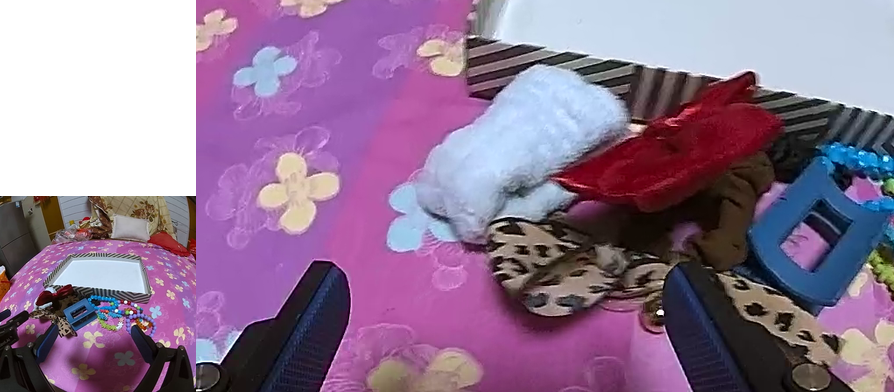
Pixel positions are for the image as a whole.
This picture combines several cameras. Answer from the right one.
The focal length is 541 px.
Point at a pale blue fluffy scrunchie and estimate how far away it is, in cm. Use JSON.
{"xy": [524, 146], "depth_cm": 20.4}
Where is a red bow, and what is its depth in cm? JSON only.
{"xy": [681, 146], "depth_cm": 15.5}
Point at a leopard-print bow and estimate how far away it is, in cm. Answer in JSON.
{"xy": [567, 267], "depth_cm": 17.7}
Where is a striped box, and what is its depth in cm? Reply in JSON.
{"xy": [658, 90], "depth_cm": 24.1}
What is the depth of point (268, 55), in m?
0.292
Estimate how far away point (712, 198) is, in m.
0.196
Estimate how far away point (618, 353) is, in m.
0.187
